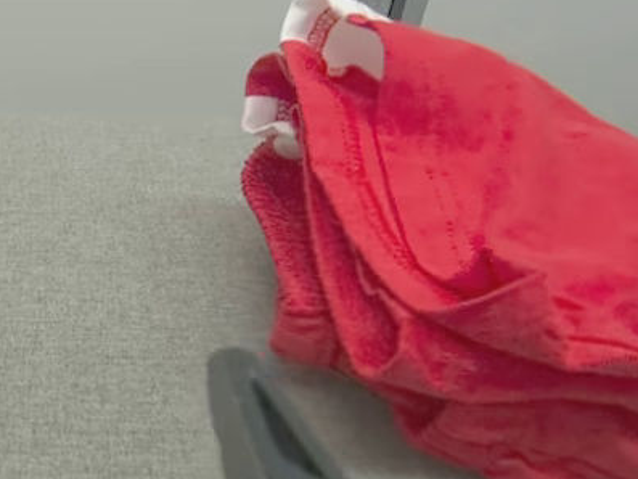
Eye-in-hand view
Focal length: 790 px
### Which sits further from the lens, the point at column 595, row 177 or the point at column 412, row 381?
the point at column 595, row 177

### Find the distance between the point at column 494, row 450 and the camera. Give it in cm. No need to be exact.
21 cm

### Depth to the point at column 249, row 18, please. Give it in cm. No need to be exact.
69 cm

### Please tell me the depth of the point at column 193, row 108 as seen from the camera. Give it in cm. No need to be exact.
72 cm

